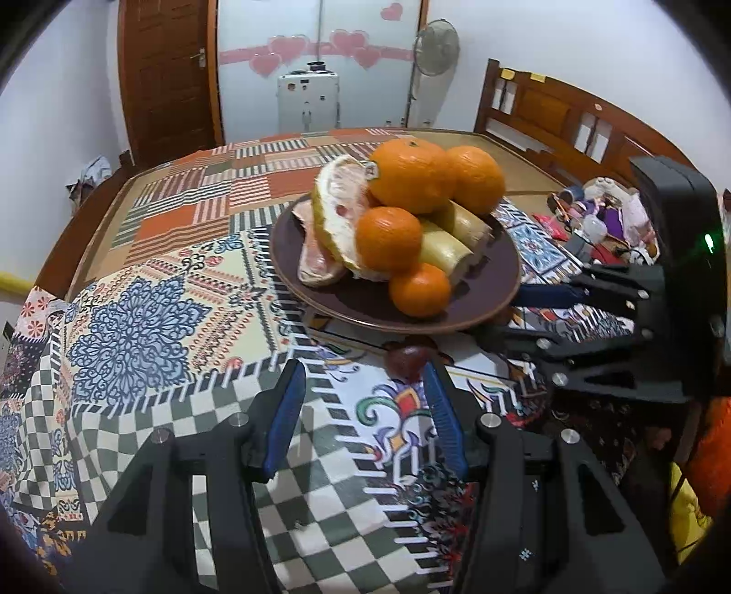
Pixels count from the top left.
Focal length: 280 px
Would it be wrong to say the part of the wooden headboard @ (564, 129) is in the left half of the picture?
Yes.

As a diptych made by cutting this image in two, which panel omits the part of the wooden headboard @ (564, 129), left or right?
Left.

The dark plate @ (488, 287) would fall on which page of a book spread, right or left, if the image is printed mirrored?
Left.

